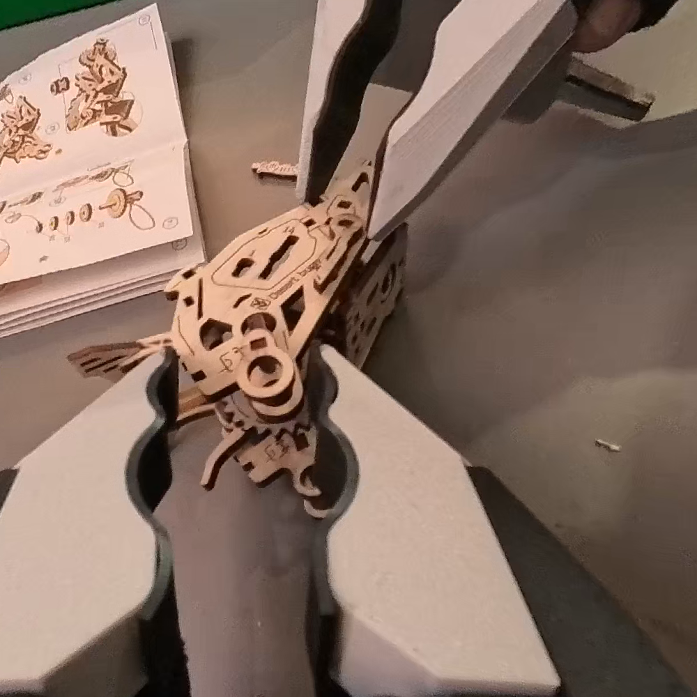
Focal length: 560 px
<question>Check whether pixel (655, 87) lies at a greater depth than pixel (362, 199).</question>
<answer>Yes.</answer>
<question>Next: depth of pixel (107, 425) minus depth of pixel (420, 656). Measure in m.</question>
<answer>The camera's distance to pixel (107, 425) is greater than its distance to pixel (420, 656) by 0.032 meters.</answer>
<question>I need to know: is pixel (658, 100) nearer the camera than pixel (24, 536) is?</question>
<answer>No.</answer>
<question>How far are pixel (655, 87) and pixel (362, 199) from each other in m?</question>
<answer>The Euclidean distance from pixel (655, 87) to pixel (362, 199) measures 0.155 meters.</answer>
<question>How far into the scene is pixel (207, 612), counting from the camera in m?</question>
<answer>The camera sees pixel (207, 612) at a depth of 0.160 meters.</answer>
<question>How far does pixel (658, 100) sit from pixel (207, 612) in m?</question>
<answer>The Euclidean distance from pixel (207, 612) to pixel (658, 100) measures 0.258 meters.</answer>
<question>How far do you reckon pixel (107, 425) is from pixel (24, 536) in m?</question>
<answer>Measured in 3D, the distance from pixel (107, 425) to pixel (24, 536) is 0.028 meters.</answer>
